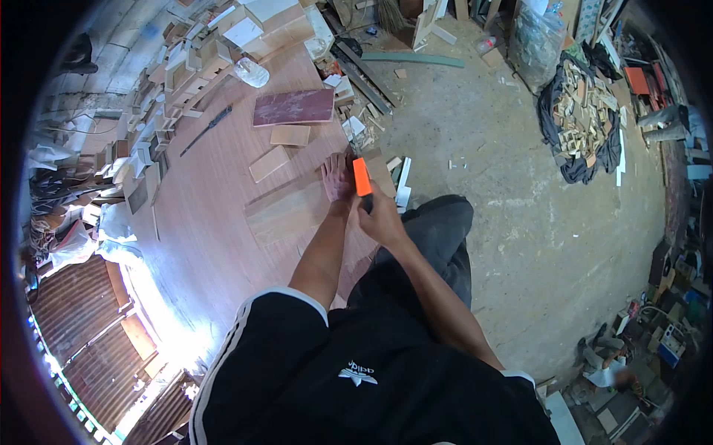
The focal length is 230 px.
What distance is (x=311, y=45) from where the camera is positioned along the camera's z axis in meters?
0.50

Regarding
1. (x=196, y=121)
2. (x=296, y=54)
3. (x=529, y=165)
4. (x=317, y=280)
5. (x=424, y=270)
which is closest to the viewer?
(x=317, y=280)

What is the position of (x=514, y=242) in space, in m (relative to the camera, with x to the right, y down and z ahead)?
(1.020, 0.086, 1.371)

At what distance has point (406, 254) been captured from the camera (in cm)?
40.0

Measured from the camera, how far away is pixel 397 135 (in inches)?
49.63

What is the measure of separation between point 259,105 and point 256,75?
0.320ft

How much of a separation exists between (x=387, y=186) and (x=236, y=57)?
65.0cm

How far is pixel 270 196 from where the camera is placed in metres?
0.61

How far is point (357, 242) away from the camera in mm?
640

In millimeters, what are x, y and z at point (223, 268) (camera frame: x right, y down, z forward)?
(-533, 139, 706)

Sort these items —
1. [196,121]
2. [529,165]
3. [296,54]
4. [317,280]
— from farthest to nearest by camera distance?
[529,165], [196,121], [296,54], [317,280]

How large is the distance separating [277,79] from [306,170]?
1.016ft

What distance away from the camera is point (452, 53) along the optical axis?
1058 mm

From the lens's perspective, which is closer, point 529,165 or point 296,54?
point 296,54

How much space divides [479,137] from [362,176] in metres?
1.15

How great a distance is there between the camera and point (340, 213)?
0.51 metres

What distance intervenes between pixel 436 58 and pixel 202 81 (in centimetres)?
130.7

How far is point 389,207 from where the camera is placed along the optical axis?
413 mm

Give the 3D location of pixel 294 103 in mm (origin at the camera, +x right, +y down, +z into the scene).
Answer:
(-205, -347, 532)

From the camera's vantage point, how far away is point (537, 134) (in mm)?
1187

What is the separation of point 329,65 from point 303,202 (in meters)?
0.87

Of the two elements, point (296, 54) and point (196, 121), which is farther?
point (196, 121)

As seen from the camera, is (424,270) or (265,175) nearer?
(424,270)
